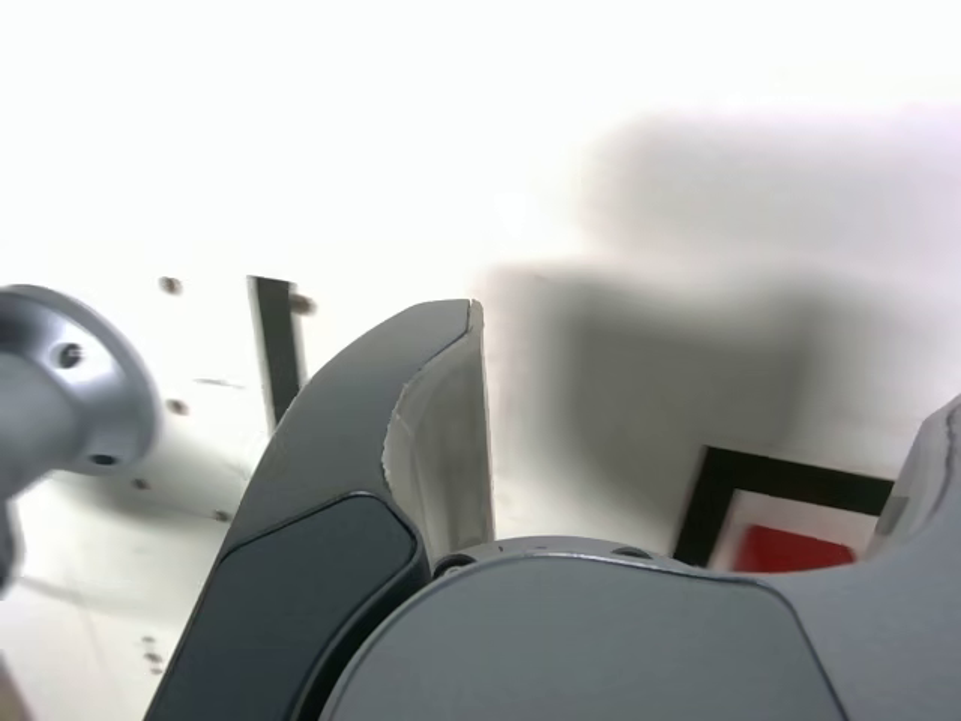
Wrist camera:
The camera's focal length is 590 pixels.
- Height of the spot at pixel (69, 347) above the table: 16 mm
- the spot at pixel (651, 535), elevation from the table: 0 mm
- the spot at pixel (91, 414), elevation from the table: 21 mm
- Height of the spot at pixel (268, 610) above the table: 165 mm
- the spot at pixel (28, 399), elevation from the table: 39 mm
